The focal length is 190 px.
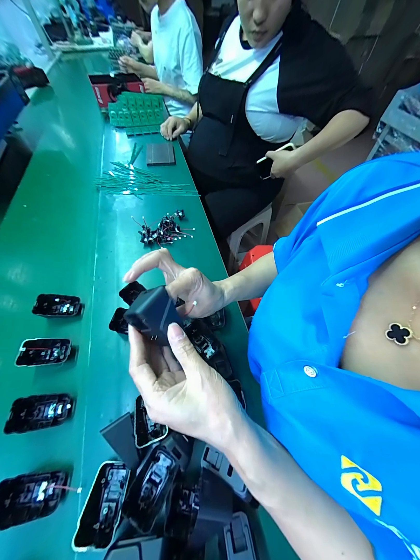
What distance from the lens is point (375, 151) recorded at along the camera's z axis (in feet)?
6.237

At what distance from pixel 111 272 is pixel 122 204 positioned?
10.00 inches

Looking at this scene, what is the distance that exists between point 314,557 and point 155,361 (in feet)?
0.720

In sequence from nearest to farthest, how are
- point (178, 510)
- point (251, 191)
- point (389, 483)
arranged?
1. point (389, 483)
2. point (178, 510)
3. point (251, 191)

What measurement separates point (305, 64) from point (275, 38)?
0.379 feet

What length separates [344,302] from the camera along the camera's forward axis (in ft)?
0.487

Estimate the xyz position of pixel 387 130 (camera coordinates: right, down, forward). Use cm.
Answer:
(164.4, -138.5, 174.0)

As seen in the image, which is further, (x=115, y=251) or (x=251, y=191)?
(x=251, y=191)

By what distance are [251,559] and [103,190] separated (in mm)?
805

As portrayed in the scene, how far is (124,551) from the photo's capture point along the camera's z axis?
0.206m

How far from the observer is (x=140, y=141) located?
795mm

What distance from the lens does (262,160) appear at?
716 mm

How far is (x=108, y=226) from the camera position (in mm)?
517

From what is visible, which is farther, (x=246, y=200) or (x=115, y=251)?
(x=246, y=200)

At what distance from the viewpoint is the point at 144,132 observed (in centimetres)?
82.9

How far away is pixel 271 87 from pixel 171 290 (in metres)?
0.763

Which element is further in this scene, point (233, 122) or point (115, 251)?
point (233, 122)

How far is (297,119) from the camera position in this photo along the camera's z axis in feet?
2.250

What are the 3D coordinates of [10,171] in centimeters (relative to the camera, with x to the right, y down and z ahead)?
(-81.4, -44.3, 76.8)

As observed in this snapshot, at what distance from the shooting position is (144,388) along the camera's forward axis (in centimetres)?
16.9

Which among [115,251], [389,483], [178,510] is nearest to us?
[389,483]

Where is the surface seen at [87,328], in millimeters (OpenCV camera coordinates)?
(-245, 98, 376)

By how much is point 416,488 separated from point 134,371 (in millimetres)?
207
